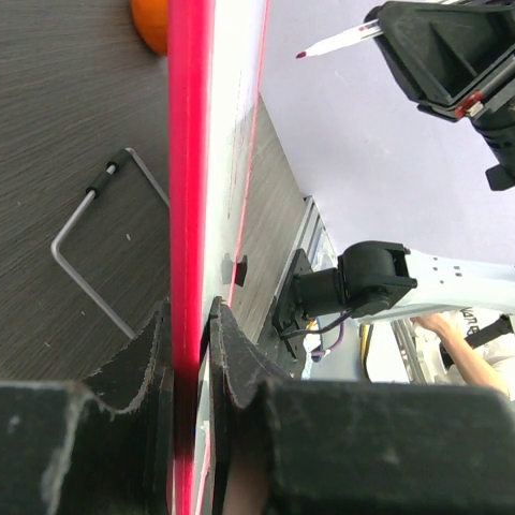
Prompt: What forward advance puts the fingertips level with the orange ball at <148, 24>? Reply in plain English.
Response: Roughly 35.4 centimeters ahead of the tips.

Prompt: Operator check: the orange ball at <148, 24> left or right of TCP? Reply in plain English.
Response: I'd say left.

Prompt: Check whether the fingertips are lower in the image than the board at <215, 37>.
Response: Yes.

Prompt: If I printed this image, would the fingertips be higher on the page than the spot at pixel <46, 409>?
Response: Yes.

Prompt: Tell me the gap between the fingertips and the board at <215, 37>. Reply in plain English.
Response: It measures 10.2 centimeters.

